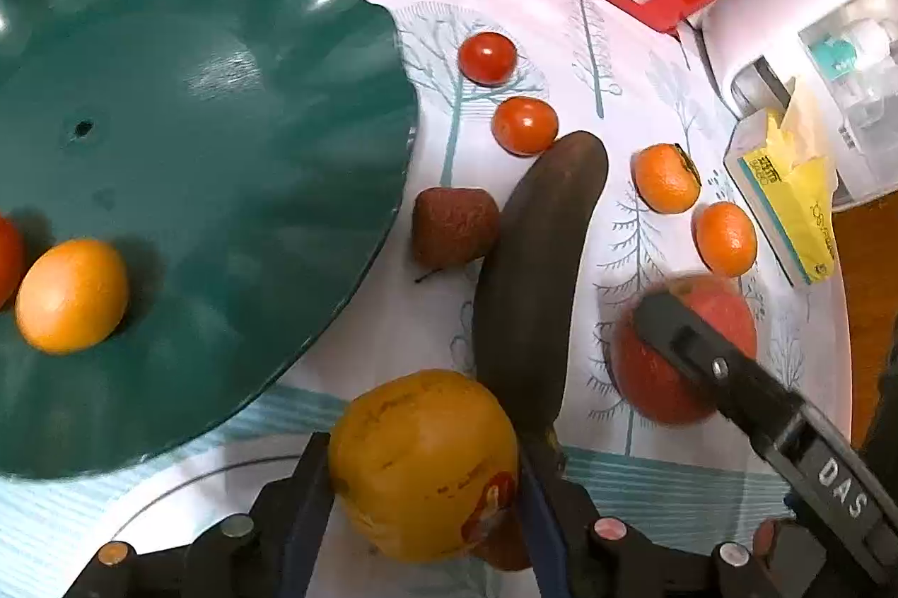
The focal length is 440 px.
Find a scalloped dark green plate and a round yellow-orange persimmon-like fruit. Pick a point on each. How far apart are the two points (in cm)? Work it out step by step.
Scalloped dark green plate: at (172, 68), depth ≈ 12.6 cm
Round yellow-orange persimmon-like fruit: at (424, 465), depth ≈ 8.9 cm
Difference in the image plane ≈ 16.3 cm
Depth difference = 12.6 - 8.9 = 3.7 cm
Distance = √(difference in the image plane² + depth difference²) = √(16.3² + 3.7²) = 16.7 cm
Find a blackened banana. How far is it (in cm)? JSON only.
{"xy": [534, 280], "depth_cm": 13.8}
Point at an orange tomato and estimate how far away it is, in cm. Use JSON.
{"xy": [70, 295], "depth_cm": 8.5}
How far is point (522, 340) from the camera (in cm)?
13.5
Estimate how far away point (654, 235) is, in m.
0.208
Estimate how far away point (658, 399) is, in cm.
14.2
